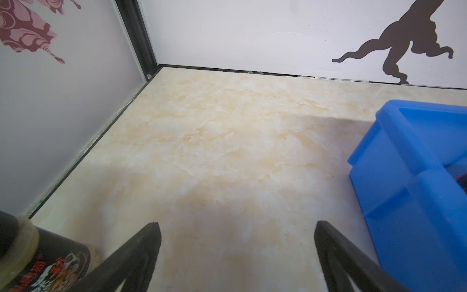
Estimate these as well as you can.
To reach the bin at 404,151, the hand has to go right.
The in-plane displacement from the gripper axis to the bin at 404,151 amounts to 5 in right and 1 in up.
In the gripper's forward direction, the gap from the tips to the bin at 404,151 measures 2 in.
